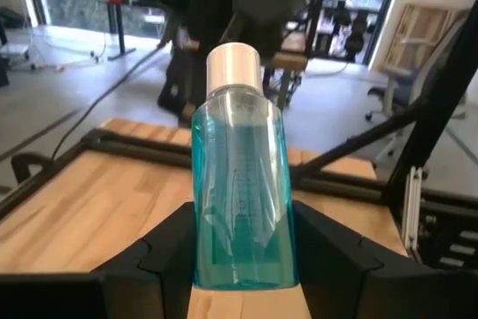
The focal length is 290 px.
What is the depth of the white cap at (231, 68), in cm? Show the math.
True size ≈ 2.1 cm
Endpoints: (206, 68), (259, 68)
Apparent size = 259 - 206 = 53 px
Depth = focal length * true size / apparent size = 290 * 2.1 / 53 = 11.5 cm
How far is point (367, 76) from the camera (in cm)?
435.8
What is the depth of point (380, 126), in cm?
54.5
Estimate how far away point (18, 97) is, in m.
3.039
